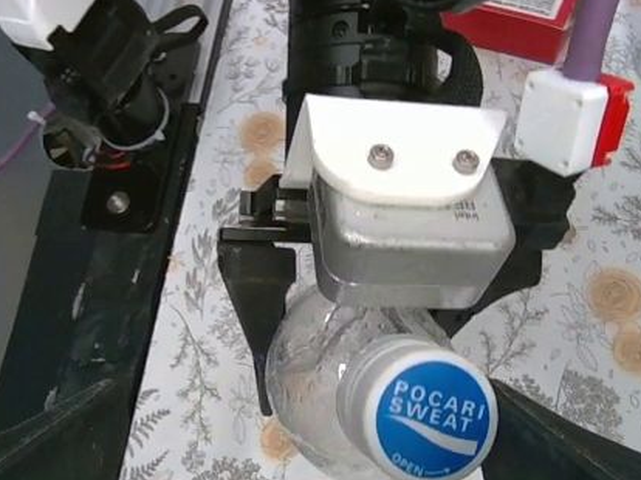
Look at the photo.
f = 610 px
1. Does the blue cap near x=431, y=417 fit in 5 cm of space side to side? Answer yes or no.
yes
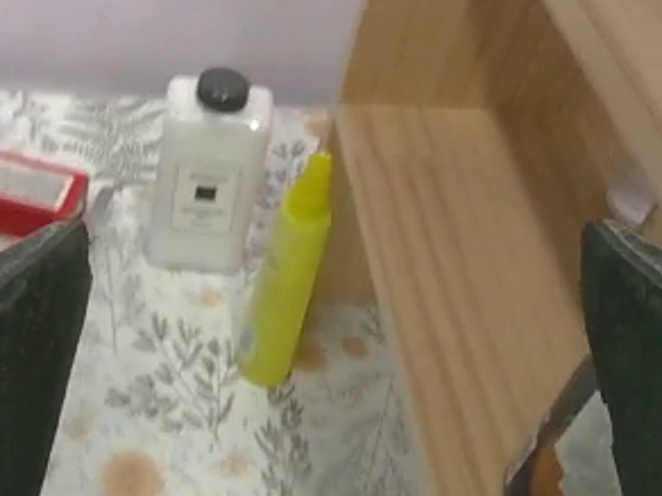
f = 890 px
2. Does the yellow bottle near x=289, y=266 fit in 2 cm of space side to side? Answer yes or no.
no
